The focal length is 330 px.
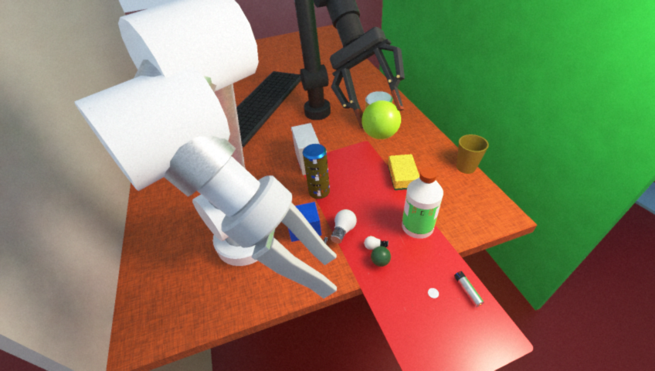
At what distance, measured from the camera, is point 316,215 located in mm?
694

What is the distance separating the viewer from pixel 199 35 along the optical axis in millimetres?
318

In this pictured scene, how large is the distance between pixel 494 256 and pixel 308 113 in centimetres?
94.4

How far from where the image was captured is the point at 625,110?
28.68 inches

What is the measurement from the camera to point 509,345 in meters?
0.540

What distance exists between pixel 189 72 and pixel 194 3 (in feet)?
0.236

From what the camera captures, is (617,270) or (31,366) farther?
(617,270)

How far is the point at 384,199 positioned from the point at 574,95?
1.820 ft

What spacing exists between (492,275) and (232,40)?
4.297 feet

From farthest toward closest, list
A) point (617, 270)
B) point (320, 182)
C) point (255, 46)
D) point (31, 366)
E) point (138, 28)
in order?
point (617, 270)
point (31, 366)
point (320, 182)
point (255, 46)
point (138, 28)

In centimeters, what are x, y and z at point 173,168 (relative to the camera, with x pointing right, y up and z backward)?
(-15.0, 1.6, -32.1)

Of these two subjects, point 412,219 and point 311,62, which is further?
point 311,62

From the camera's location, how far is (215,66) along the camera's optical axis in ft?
1.102

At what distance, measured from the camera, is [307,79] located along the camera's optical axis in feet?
3.084

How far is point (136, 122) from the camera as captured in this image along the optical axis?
0.937ft

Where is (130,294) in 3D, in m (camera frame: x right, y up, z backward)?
(-0.390, -0.217, -0.652)

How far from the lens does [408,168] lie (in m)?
0.801

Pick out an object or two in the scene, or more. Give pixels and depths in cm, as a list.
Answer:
- ball [381, 256]: 63.3 cm
- battery [469, 289]: 59.5 cm
- can [317, 170]: 72.7 cm
- cup [470, 157]: 78.1 cm
